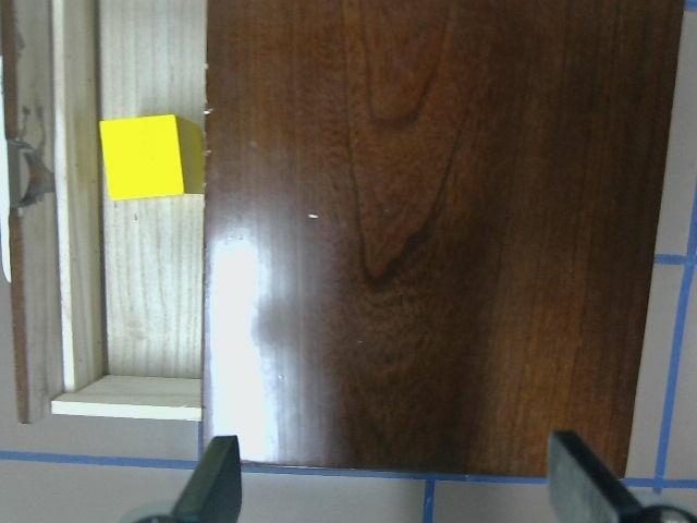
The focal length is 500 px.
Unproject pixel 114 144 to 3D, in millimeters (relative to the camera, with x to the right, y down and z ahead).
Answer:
(-150, -76, 320)

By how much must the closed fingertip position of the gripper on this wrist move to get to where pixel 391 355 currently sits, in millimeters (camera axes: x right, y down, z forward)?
(11, -4, 135)

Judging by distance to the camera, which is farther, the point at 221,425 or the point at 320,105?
the point at 221,425

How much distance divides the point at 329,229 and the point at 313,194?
0.071 feet

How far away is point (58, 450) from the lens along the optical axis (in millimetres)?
534

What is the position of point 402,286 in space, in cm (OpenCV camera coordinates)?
(2.9, 1.3, 28.9)

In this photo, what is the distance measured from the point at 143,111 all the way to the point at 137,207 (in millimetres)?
69

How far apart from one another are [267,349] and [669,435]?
469 mm

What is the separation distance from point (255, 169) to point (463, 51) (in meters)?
0.130

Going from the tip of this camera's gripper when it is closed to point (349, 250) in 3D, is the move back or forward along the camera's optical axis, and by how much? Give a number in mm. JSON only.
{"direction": "forward", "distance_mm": 127}

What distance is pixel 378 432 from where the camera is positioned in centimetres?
30.1

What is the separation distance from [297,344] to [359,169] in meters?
0.107

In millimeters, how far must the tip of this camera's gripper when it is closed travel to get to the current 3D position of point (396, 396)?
140

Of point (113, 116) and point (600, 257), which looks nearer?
point (600, 257)

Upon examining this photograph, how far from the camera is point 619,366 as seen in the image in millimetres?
295

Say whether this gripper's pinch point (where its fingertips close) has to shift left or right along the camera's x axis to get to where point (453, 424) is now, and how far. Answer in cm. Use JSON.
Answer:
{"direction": "right", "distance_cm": 4.8}

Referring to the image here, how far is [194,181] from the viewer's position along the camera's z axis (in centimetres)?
34.0

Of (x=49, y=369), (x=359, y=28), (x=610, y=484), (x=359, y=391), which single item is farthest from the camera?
(x=49, y=369)

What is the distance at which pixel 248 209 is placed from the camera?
0.932ft

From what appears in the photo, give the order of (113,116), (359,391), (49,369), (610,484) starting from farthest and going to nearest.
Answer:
(113,116)
(49,369)
(359,391)
(610,484)

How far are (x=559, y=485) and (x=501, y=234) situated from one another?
6.63 inches

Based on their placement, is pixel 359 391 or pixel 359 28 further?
pixel 359 391

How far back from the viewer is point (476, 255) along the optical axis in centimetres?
28.7

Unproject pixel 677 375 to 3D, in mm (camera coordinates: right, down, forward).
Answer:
(338, 116, 522)

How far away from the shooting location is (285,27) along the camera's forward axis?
0.272 meters

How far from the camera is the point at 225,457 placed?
0.432ft

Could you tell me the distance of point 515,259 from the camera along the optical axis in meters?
0.287
